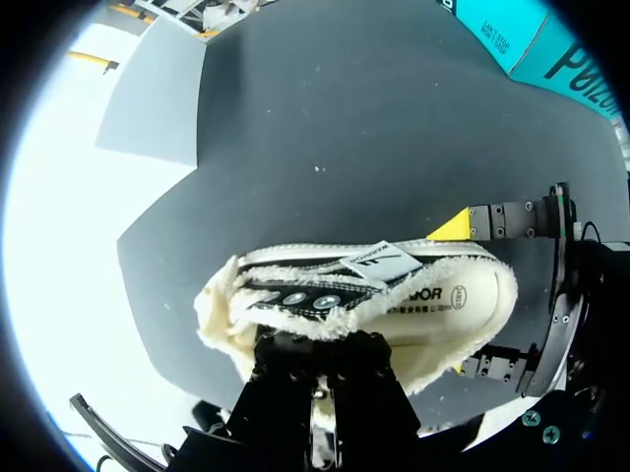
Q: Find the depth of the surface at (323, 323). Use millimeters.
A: About 85 millimeters.
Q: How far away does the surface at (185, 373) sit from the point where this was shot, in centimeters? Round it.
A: 26 centimeters, roughly.
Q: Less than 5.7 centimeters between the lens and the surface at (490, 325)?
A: Nope.
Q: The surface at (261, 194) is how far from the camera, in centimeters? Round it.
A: 19 centimeters from the camera.
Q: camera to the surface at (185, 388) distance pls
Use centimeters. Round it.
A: About 28 centimeters.
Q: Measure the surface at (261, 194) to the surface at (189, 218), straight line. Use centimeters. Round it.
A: The distance is about 11 centimeters.
